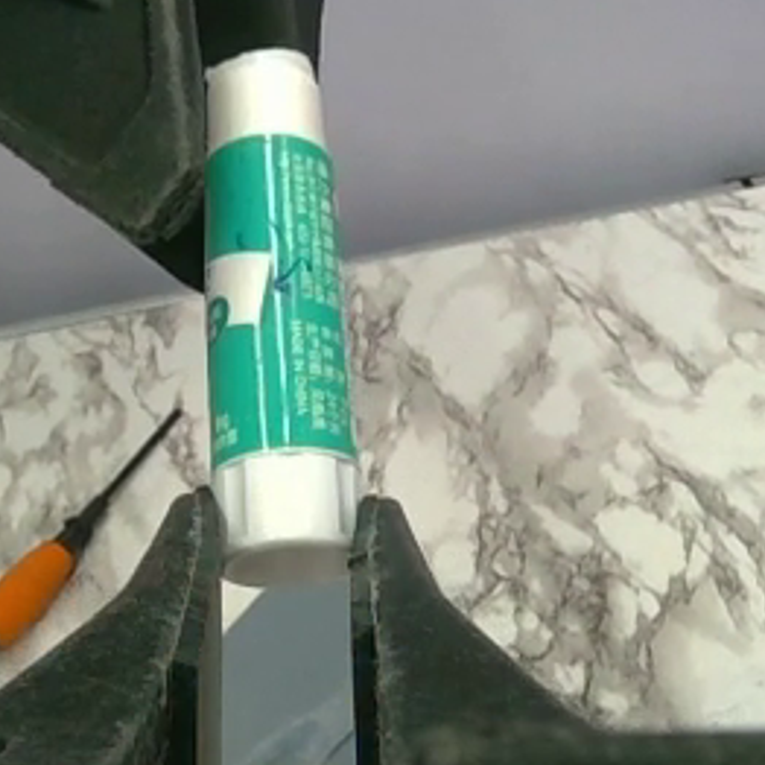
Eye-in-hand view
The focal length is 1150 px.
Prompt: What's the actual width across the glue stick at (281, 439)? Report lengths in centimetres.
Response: 1.7 cm

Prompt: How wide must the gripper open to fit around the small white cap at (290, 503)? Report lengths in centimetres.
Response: 1.5 cm

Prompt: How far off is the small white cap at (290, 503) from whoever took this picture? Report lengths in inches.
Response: 5.3 in

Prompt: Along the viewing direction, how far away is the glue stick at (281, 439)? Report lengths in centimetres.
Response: 13.8 cm

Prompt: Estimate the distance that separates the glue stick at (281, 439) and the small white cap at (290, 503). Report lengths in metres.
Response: 0.008 m

